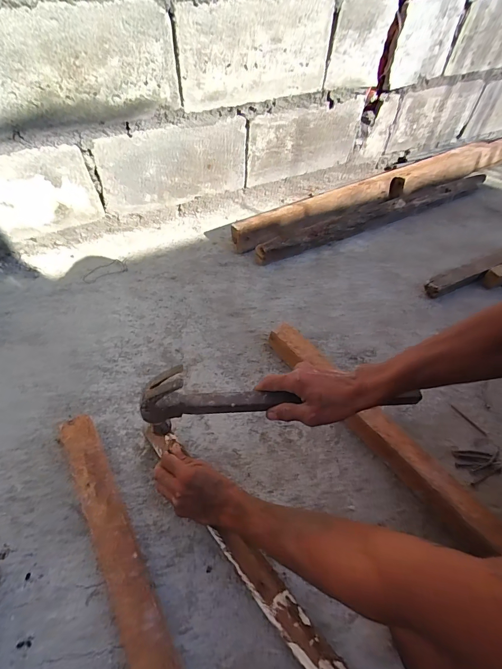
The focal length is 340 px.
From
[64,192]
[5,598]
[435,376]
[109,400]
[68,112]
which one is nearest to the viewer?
[435,376]

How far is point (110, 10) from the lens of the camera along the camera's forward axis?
24.58 inches

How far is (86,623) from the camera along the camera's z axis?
1.468 ft

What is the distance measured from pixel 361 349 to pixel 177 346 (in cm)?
39.4

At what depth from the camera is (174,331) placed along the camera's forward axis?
0.741m

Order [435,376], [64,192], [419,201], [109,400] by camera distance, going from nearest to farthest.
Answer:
[435,376] → [109,400] → [64,192] → [419,201]

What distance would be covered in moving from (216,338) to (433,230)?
29.04 inches

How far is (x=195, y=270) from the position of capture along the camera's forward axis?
0.860m

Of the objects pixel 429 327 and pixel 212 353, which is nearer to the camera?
pixel 212 353

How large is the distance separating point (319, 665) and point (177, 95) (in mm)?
1023

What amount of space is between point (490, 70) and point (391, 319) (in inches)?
41.67

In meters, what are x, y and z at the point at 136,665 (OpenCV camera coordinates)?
(-0.131, 0.378, 0.394)

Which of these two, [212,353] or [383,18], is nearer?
[212,353]

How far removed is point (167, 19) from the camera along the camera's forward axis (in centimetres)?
66.7

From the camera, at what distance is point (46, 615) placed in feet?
1.474

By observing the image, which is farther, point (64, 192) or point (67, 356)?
point (64, 192)

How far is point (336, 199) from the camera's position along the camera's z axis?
0.977m

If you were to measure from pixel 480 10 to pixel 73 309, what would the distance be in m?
1.370

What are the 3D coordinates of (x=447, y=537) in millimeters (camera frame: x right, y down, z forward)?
(302, 312, 528)

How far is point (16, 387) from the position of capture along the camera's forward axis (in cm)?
64.1

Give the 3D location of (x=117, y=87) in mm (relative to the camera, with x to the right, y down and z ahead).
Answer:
(-274, -508, 708)

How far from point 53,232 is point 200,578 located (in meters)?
0.823

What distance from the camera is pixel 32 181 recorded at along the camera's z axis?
2.490 feet
